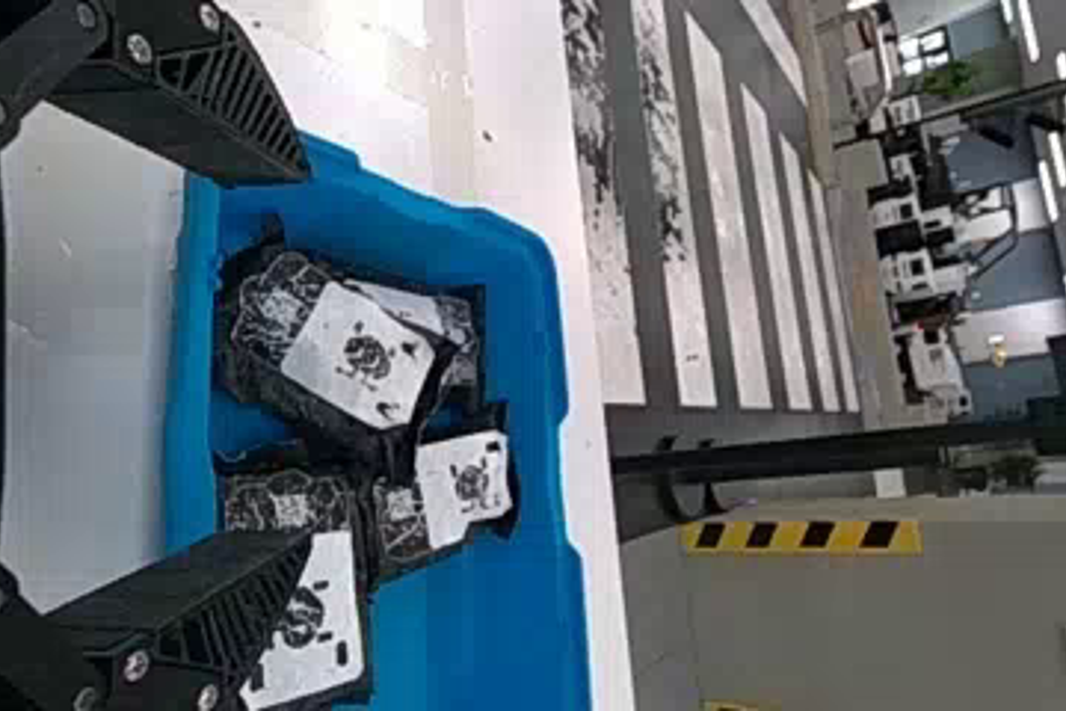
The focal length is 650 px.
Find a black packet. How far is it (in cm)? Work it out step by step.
Location: (321, 362)
Opposite edges: (291, 422), (360, 294)
Size in the image = √((360 − 291)² + (422 − 294)²) = 145 px
Physical size ≈ 6.8 cm
Distance from the camera = focal length × physical size ÷ size in the image = 650 × 6.8 ÷ 145 = 30.5 cm
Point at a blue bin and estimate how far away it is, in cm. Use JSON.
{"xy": [478, 626], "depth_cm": 39.9}
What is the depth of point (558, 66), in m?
0.638
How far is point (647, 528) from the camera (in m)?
2.201
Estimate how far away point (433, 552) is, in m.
0.347
